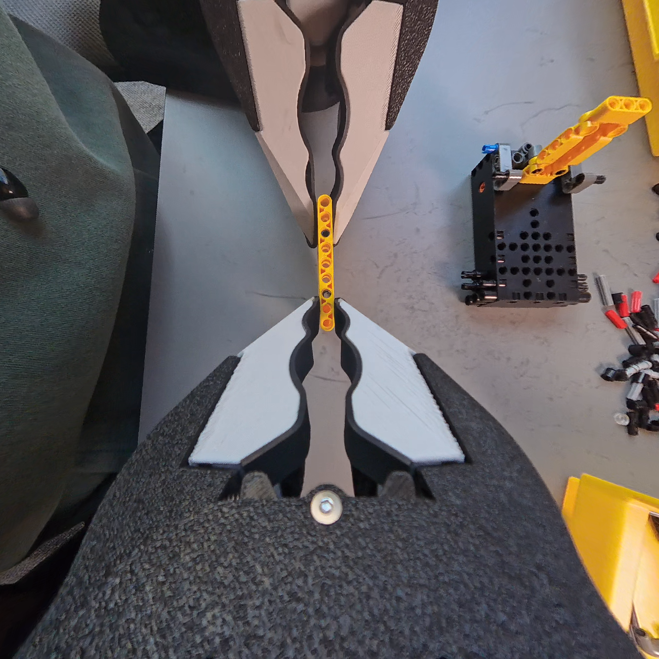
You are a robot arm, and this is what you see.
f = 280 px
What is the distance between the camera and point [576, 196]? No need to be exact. 22 centimeters
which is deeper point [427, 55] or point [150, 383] point [427, 55]
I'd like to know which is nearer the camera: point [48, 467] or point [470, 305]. point [48, 467]
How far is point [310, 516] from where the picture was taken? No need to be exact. 5 centimeters
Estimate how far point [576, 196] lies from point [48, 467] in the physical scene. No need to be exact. 38 centimeters
